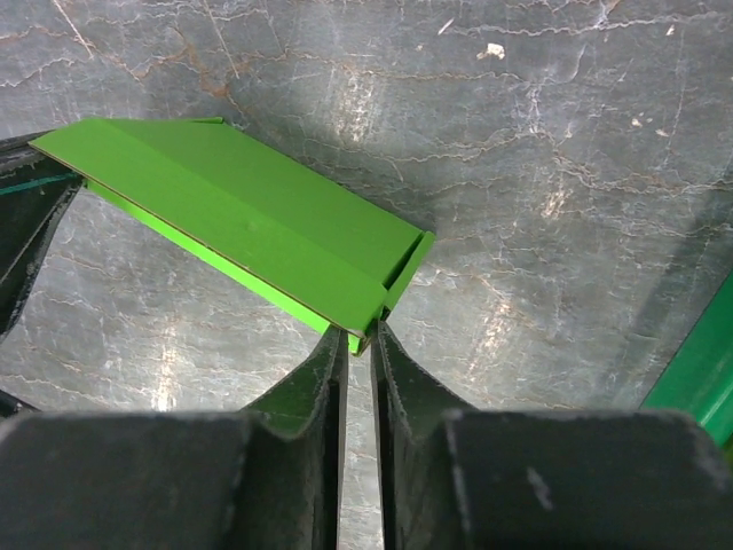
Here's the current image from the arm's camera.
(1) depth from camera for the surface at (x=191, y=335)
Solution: Measured from the camera, the surface at (x=191, y=335) is 290 millimetres away.
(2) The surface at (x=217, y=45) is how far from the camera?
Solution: The estimated depth of the surface at (x=217, y=45) from the camera is 218 millimetres.
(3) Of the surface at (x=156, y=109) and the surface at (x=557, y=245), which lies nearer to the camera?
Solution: In the depth comparison of the surface at (x=156, y=109) and the surface at (x=557, y=245), the closer one is the surface at (x=557, y=245).
